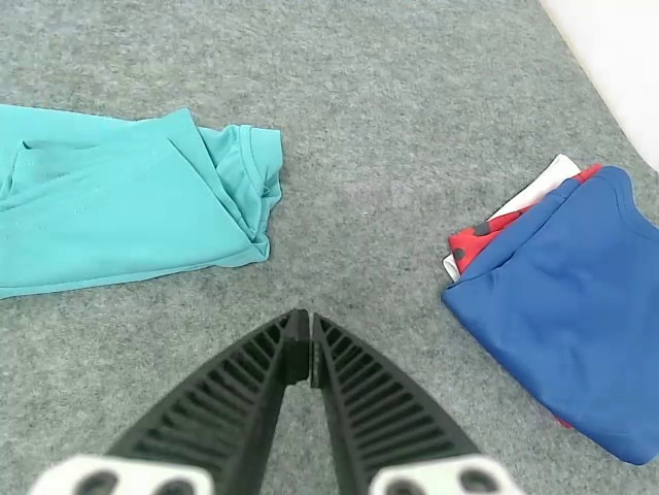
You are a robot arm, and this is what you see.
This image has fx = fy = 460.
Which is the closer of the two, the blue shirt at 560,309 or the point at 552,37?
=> The blue shirt at 560,309.
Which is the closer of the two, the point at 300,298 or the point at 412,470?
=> The point at 412,470.
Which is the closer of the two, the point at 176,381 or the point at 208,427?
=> The point at 208,427.
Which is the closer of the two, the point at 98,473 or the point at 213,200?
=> The point at 98,473.
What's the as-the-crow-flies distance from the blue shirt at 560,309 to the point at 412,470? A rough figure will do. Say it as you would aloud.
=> Twenty-six centimetres.
